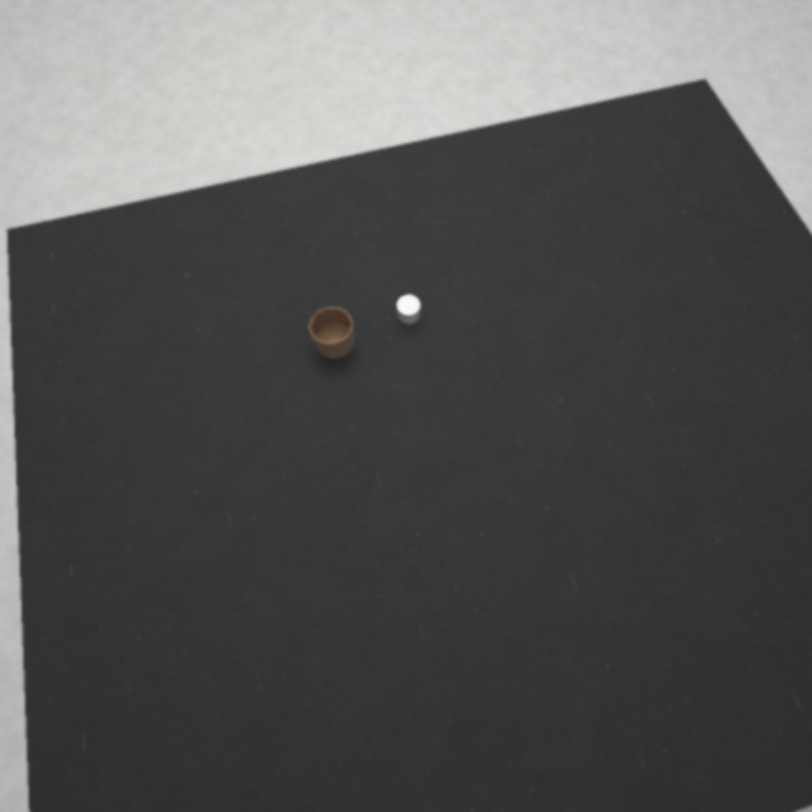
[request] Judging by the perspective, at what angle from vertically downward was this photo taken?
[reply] 23 deg.
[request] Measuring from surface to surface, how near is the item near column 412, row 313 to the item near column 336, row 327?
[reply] 0.076 m.
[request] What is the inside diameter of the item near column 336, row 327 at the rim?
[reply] 0.059 m.
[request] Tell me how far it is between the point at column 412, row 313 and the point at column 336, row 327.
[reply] 0.120 m.
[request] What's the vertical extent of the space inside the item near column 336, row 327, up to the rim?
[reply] 0.041 m.
